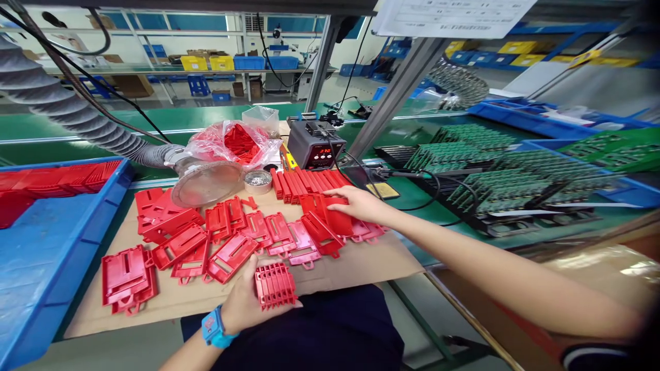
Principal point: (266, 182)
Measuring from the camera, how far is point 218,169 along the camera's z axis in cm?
42.8

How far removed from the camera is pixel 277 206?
43.6cm

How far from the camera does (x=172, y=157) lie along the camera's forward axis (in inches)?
15.19

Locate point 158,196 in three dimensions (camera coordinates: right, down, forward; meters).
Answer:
(-0.294, 0.052, 0.437)

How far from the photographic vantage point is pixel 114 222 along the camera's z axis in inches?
15.87

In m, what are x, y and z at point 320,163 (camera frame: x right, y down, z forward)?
(0.164, -0.078, 0.492)

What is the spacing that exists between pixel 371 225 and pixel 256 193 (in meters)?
0.30

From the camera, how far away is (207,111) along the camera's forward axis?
13.631 feet

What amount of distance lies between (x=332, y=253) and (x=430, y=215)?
13.67 inches

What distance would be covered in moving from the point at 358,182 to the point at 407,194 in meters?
0.15

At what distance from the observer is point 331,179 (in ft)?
1.52

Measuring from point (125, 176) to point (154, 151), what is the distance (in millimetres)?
187

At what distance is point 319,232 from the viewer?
361 millimetres

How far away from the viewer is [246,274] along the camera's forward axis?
0.23 m

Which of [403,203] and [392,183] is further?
[392,183]

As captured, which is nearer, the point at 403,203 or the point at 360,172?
the point at 403,203

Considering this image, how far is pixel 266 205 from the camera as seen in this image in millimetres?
438

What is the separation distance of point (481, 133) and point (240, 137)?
833mm

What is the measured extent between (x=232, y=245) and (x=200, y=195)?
0.591ft

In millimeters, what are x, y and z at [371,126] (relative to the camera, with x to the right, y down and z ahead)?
(288, -204, 440)
